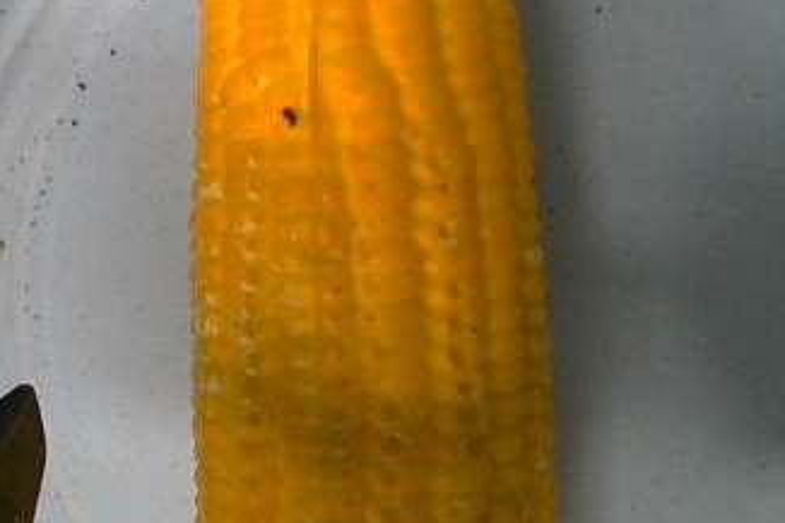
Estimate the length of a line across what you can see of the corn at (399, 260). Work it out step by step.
True span: about 4.4 cm
Edges: (193, 268), (540, 256)
Span in pixels = sqrt((540 - 193)^2 + (268 - 256)^2) = 347 px
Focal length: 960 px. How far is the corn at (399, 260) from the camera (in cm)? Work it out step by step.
Distance = focal length * true span / span in pixels = 960 * 4.4 / 347 = 12.2 cm
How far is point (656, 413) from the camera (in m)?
0.151
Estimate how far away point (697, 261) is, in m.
0.149
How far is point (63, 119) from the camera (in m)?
0.161
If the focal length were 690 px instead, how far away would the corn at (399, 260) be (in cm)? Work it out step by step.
Distance = focal length * true span / span in pixels = 690 * 4.4 / 347 = 8.7 cm
